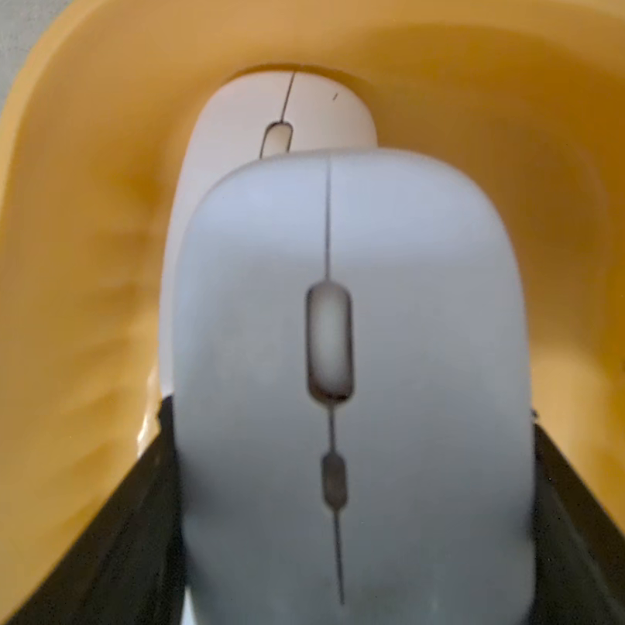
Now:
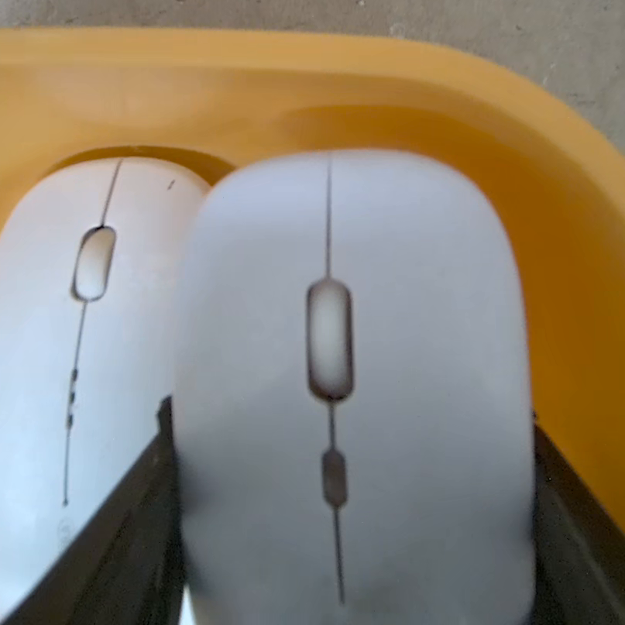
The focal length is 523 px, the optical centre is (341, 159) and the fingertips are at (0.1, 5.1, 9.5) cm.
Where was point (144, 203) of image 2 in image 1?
[315, 107]
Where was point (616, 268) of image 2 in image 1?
out of view
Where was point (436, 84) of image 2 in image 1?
[583, 6]
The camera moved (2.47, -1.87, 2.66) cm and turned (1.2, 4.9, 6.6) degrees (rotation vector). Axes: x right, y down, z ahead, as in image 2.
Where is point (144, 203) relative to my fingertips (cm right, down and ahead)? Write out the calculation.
Match in image 1: (315, 107)
Lens distortion: small
Corrected for the turn = (315, 107) rotated by (-1.2, -4.9, -6.6) degrees = (265, 124)
Disparity in x = 265 − 144 = 121 px
Pixels from centre = 265 − 341 = -76 px
Depth = (focal length × move right − pixels from centre × move ahead) / disparity = (523 × 2.47 − (-76) × 2.66) / 121 = (1291.81 − (-202.16)) / 121 = 1493.97 / 121 = 12.3 cm
Right of the camera = (x − centre x) × depth / focal length = (144 − 341) × 12.3 / 523 = -4.6 cm
Down from the camera = (y − centre y) × depth / focal length = (203 − 159) × 12.3 / 523 = 1.0 cm
Offset = (right, down, depth) − fingertips = (-4.6, 1.0, 12.3) − (0.1, 5.1, 9.5) = (-4.7, -4.1, 2.8) cm
Between the fingers? no
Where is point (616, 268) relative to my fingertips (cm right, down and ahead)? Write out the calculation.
Match in image 1: out of view, so can't triangulate
Estimated depth ≈ 8.0 cm
Right of the camera ≈ 4.2 cm
Down from the camera ≈ 1.5 cm
Offset = (right, down, depth) − fingertips = (4.2, 1.5, 8.0) − (0.1, 5.1, 9.5) = (4.1, -3.6, -1.5) cm
Between the fingers? no
